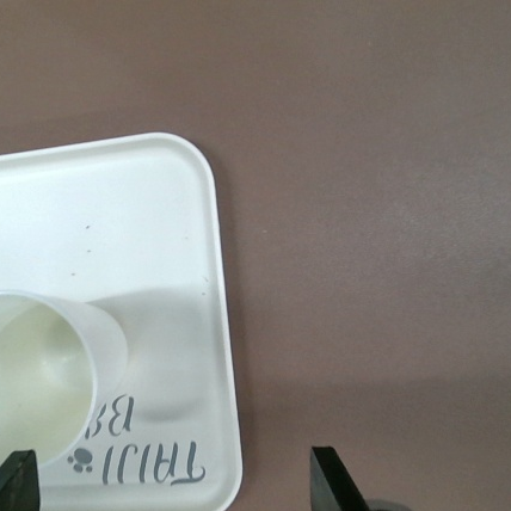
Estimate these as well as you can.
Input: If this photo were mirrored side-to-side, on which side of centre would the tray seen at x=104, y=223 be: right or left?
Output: right
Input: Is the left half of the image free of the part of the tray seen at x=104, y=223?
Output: no
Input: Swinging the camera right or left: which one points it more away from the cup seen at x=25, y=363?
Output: right
